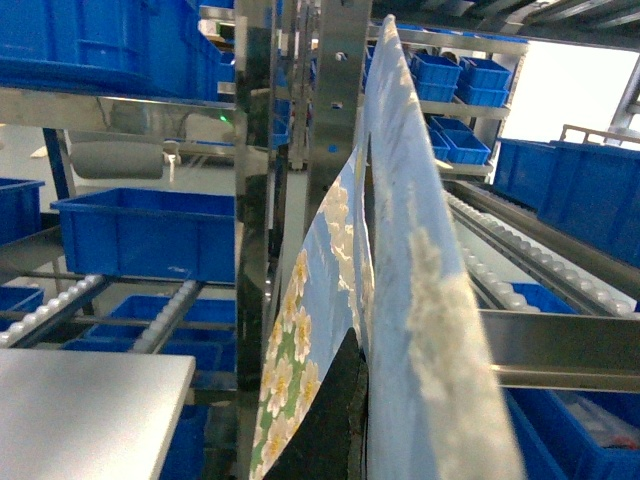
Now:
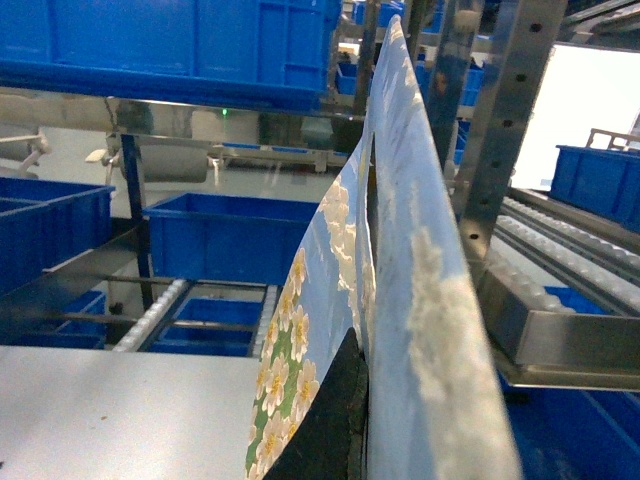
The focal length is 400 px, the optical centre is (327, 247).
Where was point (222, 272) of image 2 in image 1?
[137, 267]
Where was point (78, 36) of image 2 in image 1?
out of view
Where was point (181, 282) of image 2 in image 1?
[93, 277]
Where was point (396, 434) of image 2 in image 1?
on the gripper
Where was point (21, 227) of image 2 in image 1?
out of view
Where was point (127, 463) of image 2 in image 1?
out of view
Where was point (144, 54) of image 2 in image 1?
out of view
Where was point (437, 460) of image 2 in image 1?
on the gripper
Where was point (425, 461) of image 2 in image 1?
on the gripper
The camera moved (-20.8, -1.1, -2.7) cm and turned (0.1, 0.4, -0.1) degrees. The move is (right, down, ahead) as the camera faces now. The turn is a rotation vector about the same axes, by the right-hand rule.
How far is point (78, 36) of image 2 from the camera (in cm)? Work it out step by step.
Same point in image 1: out of view, so can't triangulate
Depth by eye ≈ 39.2 cm
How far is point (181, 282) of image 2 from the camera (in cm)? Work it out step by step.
Same point in image 1: (93, 277)
Lens distortion: small
Corrected for the turn = (93, 277) rotated by (-0.1, -0.4, 0.1) degrees = (89, 277)
Parallax in x = 89 - 181 = -92 px
Pixels from centre = 89 - 327 = -238 px
Depth = (focal length * move right - pixels from centre * move ahead) / parallax = (400 * (-20.8) - (-238) * (-2.7)) / (-92) = (-8320 - 642.6) / (-92) = -8962.6 / (-92) = 97.4 cm
